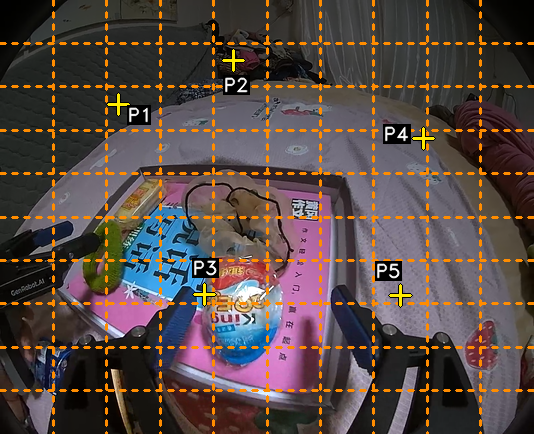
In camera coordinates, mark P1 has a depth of 22.0 inches.
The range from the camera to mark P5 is 5.8 inches.
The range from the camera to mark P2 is 44.6 inches.
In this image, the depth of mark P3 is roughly 4.9 inches.
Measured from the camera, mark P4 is 15.4 inches away.
